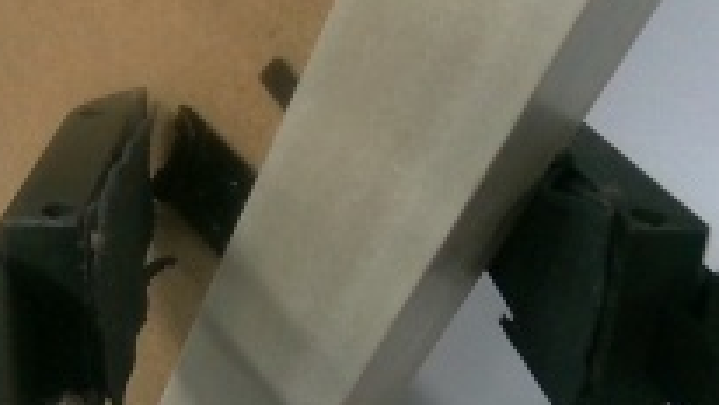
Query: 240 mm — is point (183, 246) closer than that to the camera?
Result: yes
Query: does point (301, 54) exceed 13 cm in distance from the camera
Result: no
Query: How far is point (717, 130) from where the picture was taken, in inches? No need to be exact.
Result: about 8 in
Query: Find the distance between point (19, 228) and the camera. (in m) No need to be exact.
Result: about 0.07 m
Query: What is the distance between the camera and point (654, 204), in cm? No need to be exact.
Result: about 8 cm
